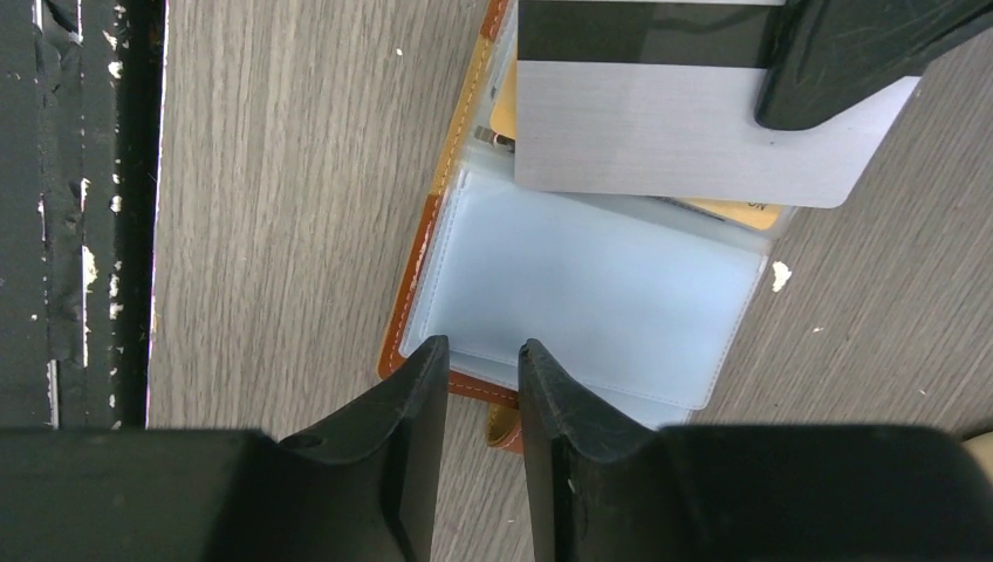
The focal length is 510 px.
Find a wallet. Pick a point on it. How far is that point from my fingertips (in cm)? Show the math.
Where the fingertips would meet: pixel (480, 348), depth ≈ 14.9 cm
Wallet: pixel (615, 275), depth ≈ 14.5 cm
Forward = object depth - fingertip depth = 14.5 - 14.9 = -0.4 cm
Right of the fingertips ≈ 3.9 cm
Down from the fingertips ≈ -2.1 cm
Total distance = √(forward² + right² + down²) = √((-0.4)² + 3.9² + (-2.1)²) = 4.4 cm
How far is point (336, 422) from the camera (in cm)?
8.4
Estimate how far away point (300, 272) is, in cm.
15.2
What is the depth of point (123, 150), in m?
0.136
